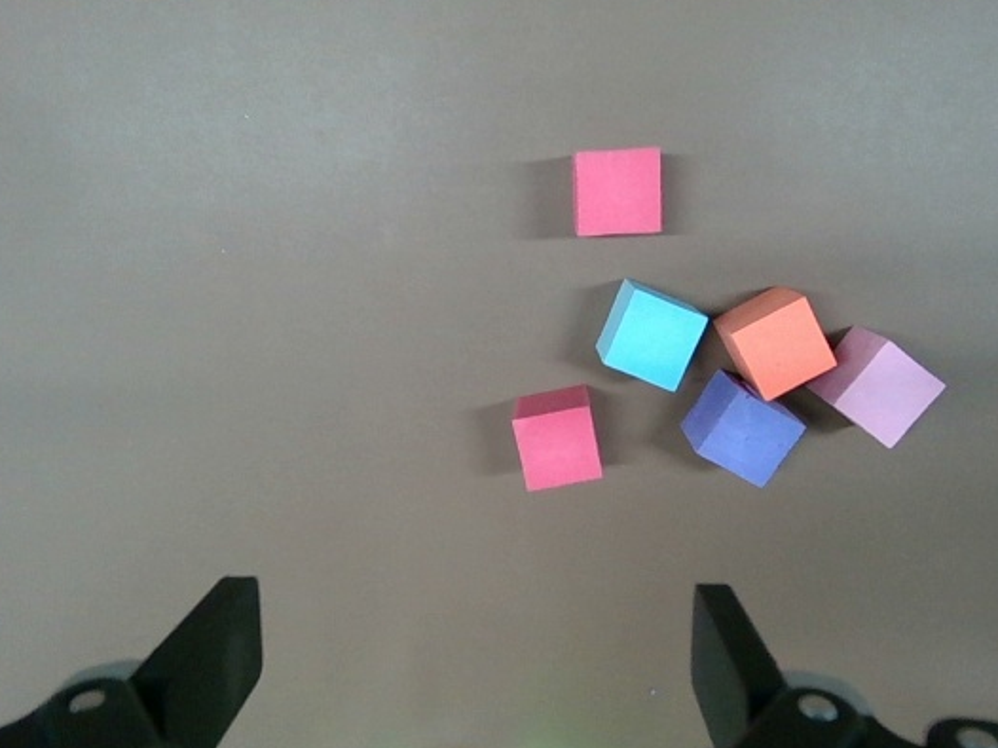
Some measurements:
Q: Horizontally in the photo, is the path from the purple block located at x=879, y=384 to the pink block located at x=553, y=422 to the right or to the left?
A: left
Q: For the orange cube located at x=773, y=335 to end up at the pink block located at x=553, y=422, does it shift right or left?
A: left
Q: Does the pink block located at x=553, y=422 span less than 0.034 m in width?
A: no
Q: Is the orange cube located at x=773, y=335 too wide to fit between gripper fingers opened all the way to 0.05 m?
A: yes
